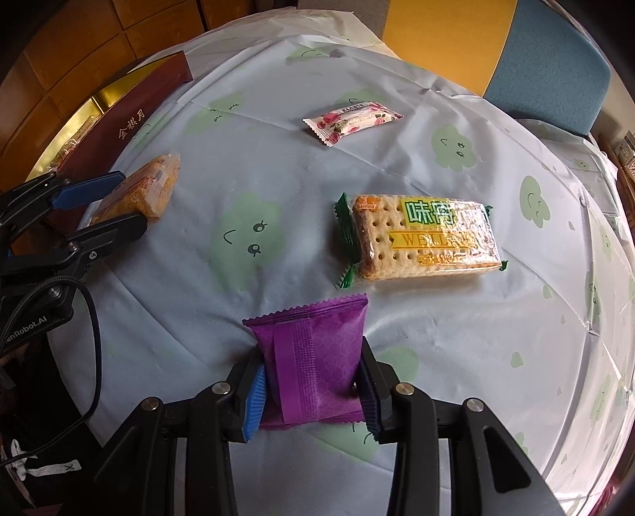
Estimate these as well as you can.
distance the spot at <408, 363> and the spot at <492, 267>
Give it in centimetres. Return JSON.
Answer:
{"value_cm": 7.6}
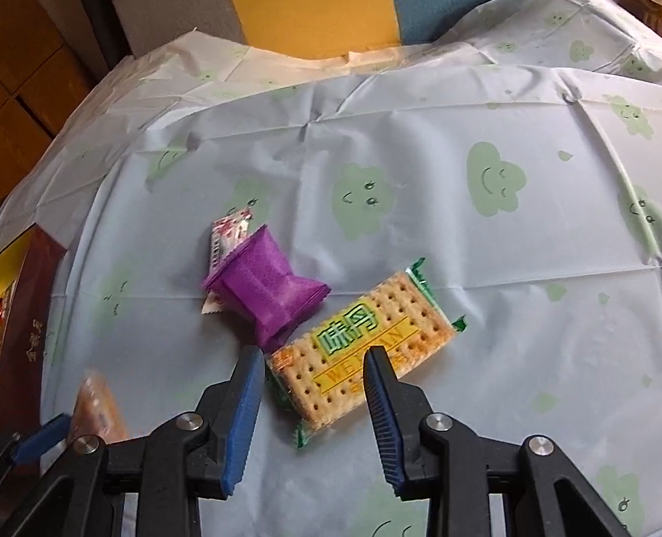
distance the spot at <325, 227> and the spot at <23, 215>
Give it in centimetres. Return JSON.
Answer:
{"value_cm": 57.6}
